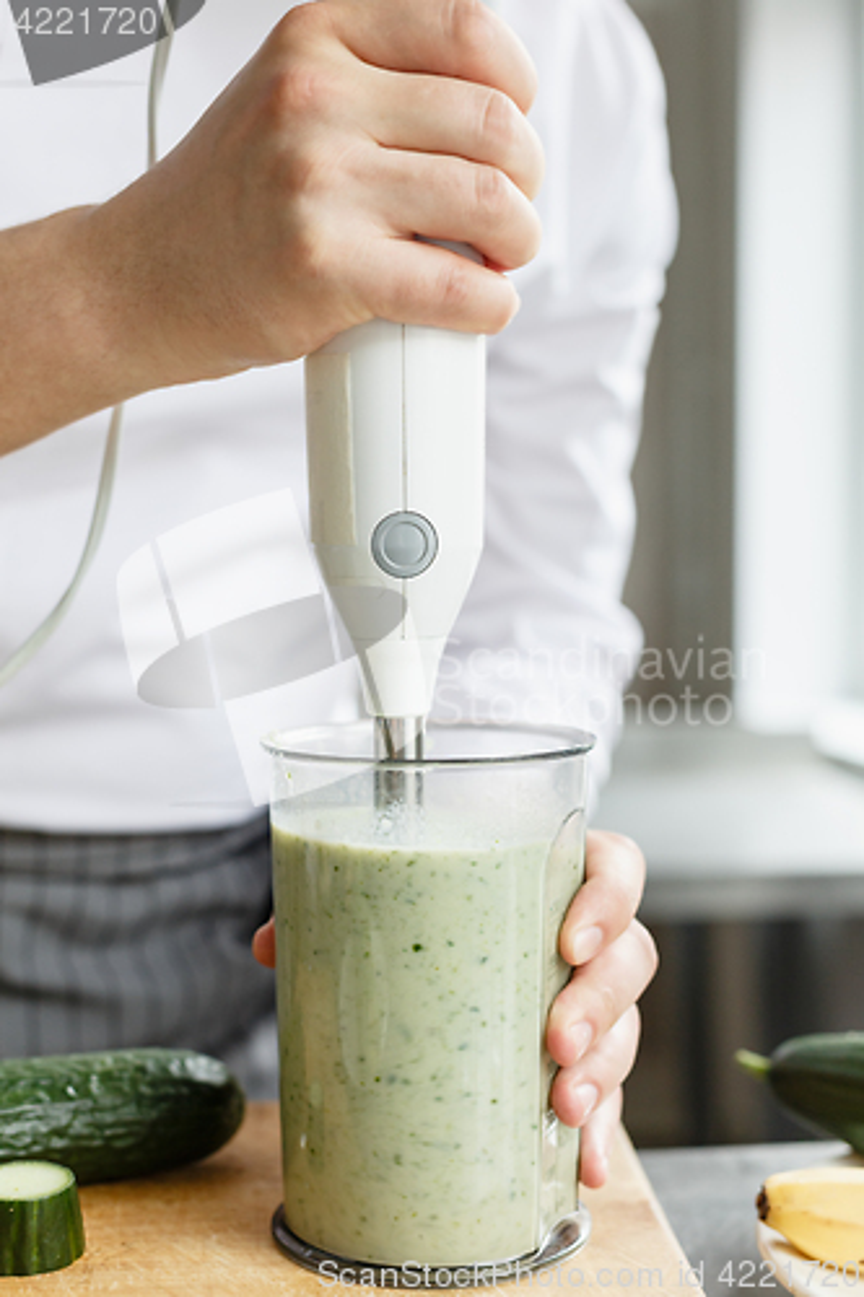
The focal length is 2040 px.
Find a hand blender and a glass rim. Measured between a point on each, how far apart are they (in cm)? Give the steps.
Hand blender: pixel (395, 504), depth ≈ 54.6 cm
Glass rim: pixel (437, 761), depth ≈ 55.3 cm
Difference across the image ≈ 7.0 cm
Depth difference = 55.3 - 54.6 = 0.7 cm
Distance = sqrt(difference across the image^2 + depth difference^2) = sqrt(7.0^2 + 0.7^2) = 7.0 cm
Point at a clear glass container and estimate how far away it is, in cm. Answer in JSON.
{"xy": [426, 997], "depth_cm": 56.4}
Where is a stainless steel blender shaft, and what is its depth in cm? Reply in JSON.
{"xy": [400, 748], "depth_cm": 57.9}
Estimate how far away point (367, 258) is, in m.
0.528
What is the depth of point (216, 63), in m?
0.734
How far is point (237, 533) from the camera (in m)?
0.773
